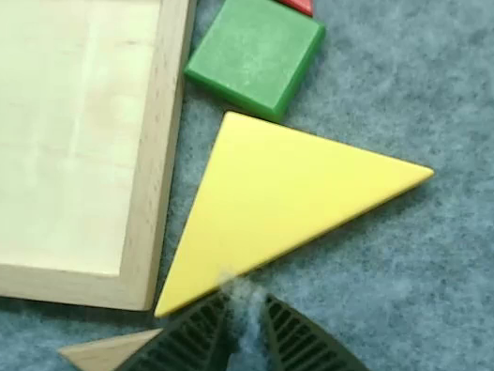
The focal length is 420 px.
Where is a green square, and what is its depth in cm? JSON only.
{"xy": [256, 54], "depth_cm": 13.8}
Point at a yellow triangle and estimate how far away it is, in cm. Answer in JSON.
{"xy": [274, 204], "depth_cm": 13.0}
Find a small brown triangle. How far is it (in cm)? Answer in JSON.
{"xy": [110, 353], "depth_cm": 12.7}
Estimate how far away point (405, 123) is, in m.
0.142
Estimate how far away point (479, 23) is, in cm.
14.5
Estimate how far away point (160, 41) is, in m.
0.138
